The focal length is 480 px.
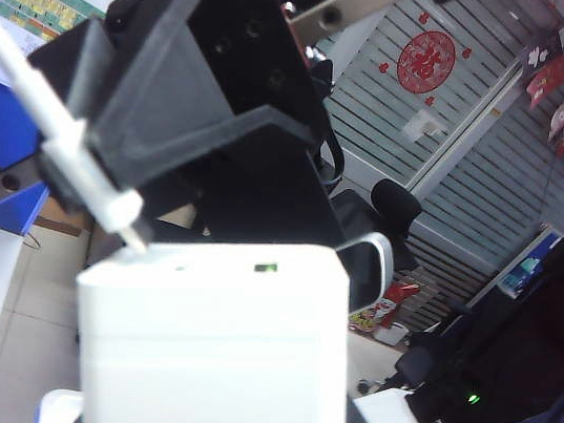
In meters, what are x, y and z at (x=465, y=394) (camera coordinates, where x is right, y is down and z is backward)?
(0.364, 0.362, -0.965)

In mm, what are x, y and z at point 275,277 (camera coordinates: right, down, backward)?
(-1, 11, -76)

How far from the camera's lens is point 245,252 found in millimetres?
93

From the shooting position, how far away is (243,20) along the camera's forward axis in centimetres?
13.4

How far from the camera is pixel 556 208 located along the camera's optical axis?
3.374 meters

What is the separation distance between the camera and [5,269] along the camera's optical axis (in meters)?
0.743

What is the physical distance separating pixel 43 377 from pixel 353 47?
190.4 centimetres

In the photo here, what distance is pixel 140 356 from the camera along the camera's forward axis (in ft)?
0.240

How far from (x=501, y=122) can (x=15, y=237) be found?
2.763 meters

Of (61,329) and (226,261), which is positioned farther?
(61,329)

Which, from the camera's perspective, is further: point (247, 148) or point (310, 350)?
point (247, 148)

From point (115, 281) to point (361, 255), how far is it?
0.111m

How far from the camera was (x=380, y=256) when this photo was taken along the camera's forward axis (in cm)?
17.0

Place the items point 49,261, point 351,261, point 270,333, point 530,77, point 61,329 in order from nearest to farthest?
point 270,333 < point 351,261 < point 61,329 < point 49,261 < point 530,77

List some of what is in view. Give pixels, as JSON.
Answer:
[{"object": "Type-C charging cable", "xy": [4, 62]}]

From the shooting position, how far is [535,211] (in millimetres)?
3348

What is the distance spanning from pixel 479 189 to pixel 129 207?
328.6cm

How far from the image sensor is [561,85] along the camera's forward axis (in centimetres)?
280.8
